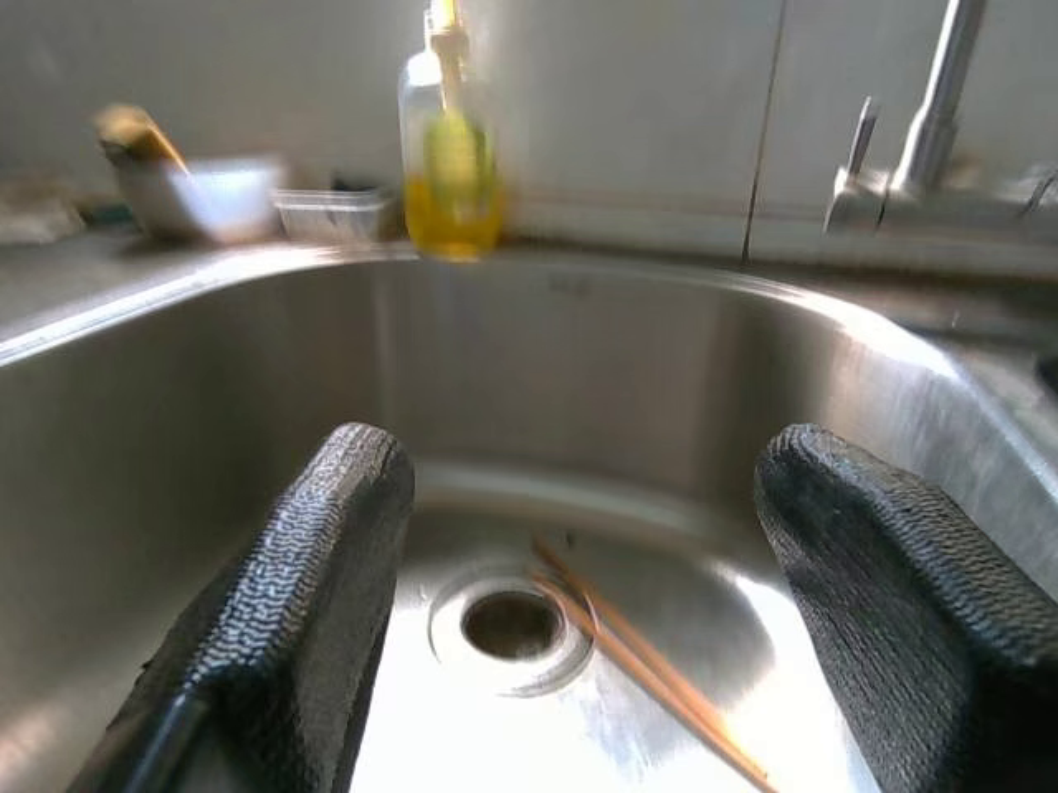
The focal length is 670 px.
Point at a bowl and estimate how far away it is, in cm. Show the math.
Position in the image: (219, 202)
Endpoints: (127, 204), (271, 199)
Span in pixels = sqrt((271 - 127)**2 + (204 - 199)**2) = 144 px
Actual span ~ 10.5 cm
Distance from the camera = focal length * actual span / span in pixels = 670 * 10.5 / 144 = 48.9 cm
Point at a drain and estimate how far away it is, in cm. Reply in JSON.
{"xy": [505, 636], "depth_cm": 42.0}
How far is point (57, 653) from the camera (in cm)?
32.4
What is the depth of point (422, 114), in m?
0.448
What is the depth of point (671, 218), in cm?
48.4
